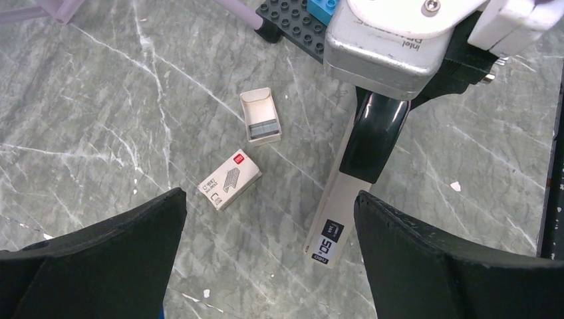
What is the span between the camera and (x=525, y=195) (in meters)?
0.252

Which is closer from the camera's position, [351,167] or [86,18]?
[351,167]

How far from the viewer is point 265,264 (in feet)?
0.841

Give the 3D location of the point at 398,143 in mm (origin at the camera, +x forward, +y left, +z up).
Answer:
(275, -113, 17)

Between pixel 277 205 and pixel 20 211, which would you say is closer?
pixel 277 205

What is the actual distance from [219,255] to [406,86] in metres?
0.219

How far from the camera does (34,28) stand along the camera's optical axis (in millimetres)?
352

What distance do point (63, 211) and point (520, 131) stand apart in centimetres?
45.2

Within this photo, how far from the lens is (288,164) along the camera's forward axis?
279 millimetres

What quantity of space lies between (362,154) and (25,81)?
391 mm

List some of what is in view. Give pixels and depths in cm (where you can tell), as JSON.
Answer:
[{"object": "blue brick", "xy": [324, 8]}, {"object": "white staple-box sleeve", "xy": [229, 179], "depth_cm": 26.1}, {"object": "stapler", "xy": [362, 166], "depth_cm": 18.8}, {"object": "black studded baseplate", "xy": [292, 23], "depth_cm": 31.0}, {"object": "staples", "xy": [263, 126], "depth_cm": 28.7}]

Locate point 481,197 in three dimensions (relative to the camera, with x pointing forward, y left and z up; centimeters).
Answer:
(25.5, -18.0, -3.2)

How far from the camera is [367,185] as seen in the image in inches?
7.84

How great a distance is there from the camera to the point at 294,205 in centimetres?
26.8

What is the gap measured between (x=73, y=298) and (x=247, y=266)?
0.200 metres

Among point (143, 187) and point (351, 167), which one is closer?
point (351, 167)

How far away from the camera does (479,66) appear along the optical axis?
0.094m

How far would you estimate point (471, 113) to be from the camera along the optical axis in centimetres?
27.6
